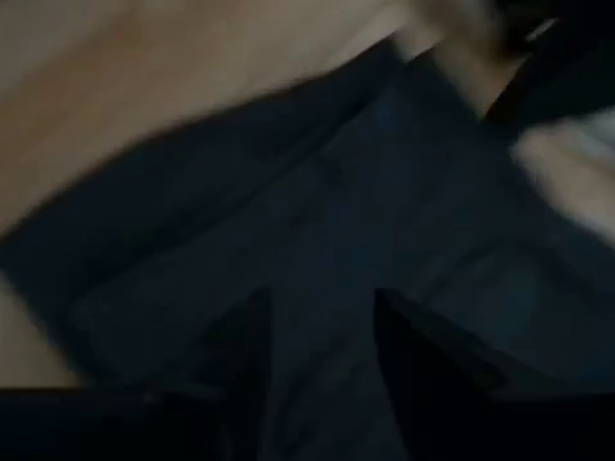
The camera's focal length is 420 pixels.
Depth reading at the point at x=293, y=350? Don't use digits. two hundred eight millimetres
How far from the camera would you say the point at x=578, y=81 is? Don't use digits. one hundred sixty-four millimetres
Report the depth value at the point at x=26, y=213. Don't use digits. one hundred seventy-four millimetres
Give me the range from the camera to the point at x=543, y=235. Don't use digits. three hundred four millimetres
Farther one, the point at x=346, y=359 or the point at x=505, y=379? the point at x=346, y=359
